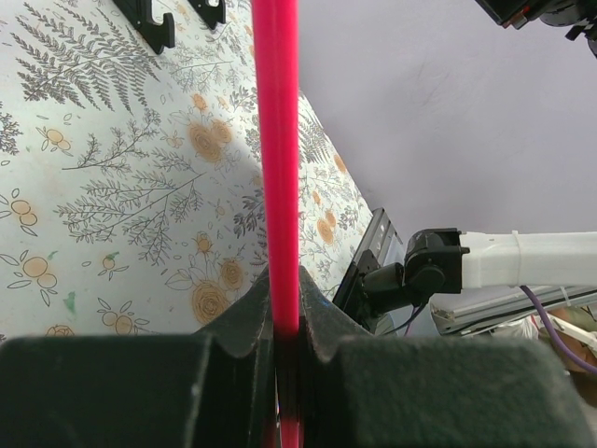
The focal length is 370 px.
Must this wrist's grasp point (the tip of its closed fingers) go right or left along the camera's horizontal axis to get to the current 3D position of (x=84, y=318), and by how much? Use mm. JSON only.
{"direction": "left", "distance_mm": 120}

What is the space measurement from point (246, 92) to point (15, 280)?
38.2cm

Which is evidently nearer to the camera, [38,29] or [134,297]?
[134,297]

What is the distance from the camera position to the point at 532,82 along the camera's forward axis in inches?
24.04

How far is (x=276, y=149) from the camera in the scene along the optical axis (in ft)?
0.199

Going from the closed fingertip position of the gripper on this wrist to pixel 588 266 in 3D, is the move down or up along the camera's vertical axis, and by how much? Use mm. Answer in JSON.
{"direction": "down", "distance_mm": 25}

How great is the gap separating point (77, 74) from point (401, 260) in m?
0.642

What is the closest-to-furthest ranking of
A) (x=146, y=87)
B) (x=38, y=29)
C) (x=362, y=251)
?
(x=38, y=29) < (x=146, y=87) < (x=362, y=251)

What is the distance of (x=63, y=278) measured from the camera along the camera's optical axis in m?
0.213

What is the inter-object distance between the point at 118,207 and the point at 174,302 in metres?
0.080

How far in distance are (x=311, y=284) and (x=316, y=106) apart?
67.5cm

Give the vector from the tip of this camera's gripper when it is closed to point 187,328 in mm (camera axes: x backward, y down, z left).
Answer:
(-119, 56, 75)

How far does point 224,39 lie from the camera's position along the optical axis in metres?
0.511

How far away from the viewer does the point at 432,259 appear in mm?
452

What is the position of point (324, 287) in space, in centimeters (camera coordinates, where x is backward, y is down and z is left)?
(-45.7, 7.4, -4.1)

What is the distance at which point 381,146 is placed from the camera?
0.734m

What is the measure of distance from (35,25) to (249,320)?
0.307 metres

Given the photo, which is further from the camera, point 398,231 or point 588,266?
point 398,231

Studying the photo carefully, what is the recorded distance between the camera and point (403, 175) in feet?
2.449

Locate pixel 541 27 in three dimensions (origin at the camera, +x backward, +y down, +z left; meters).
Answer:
(-0.575, -0.318, -0.398)

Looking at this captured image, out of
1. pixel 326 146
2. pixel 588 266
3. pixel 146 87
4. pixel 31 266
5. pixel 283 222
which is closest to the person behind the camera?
pixel 283 222

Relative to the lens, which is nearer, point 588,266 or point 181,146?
point 181,146

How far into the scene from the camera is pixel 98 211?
248mm

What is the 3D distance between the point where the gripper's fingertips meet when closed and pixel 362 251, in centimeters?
46.8

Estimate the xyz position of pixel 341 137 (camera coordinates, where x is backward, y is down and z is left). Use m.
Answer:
(-0.750, -0.184, -0.104)

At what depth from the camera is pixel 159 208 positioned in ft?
0.964
